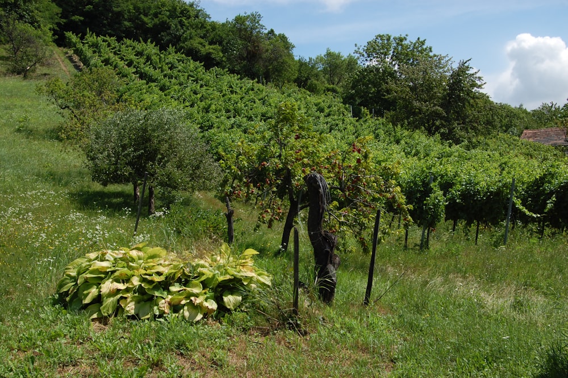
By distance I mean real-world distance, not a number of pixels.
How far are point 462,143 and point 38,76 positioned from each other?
3141cm

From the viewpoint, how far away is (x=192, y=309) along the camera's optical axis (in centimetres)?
508

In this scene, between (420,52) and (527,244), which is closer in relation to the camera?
(527,244)

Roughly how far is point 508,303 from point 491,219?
639cm

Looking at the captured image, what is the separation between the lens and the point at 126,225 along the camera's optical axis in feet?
29.8

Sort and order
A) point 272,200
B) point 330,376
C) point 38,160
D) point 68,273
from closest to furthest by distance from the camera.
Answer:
point 330,376
point 68,273
point 272,200
point 38,160

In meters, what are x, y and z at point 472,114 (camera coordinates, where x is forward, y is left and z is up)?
(30.69, -13.04, 5.14)

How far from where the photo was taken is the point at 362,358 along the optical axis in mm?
4406

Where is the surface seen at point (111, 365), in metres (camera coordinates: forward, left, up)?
(4.14, 1.61, -1.64)

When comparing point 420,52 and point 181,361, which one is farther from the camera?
point 420,52

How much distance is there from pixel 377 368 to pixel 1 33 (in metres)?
43.5

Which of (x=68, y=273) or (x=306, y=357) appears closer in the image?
(x=306, y=357)

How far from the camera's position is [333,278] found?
572 cm

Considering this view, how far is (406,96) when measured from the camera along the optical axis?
32312 mm

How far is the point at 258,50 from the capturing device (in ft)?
162

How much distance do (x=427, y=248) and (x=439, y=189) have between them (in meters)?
2.51

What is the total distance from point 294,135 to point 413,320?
4845 millimetres

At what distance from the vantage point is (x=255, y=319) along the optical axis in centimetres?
514

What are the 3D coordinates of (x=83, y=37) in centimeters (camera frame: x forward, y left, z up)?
(5003, 2254, 1707)

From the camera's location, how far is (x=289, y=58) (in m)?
51.7

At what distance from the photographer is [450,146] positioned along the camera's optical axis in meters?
27.9

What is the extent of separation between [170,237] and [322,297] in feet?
11.1

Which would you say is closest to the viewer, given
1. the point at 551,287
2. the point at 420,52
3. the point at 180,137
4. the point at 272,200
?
the point at 551,287
